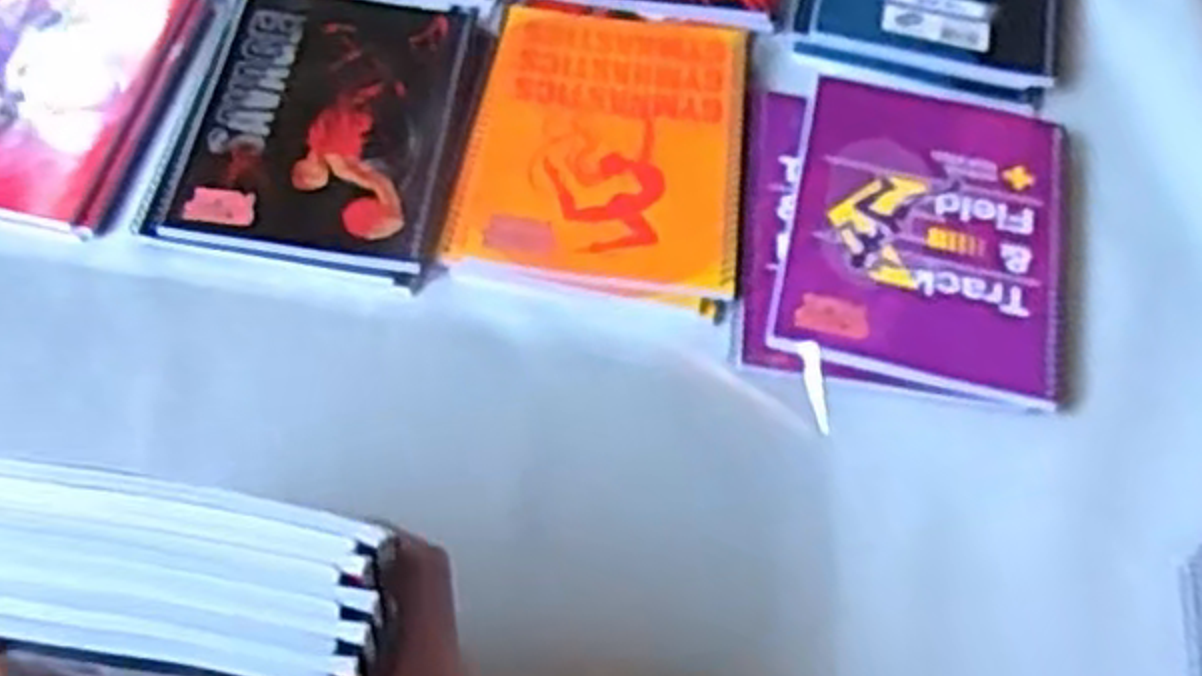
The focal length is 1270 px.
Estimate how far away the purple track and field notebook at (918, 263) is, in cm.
70.4
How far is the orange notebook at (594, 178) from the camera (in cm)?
73.4
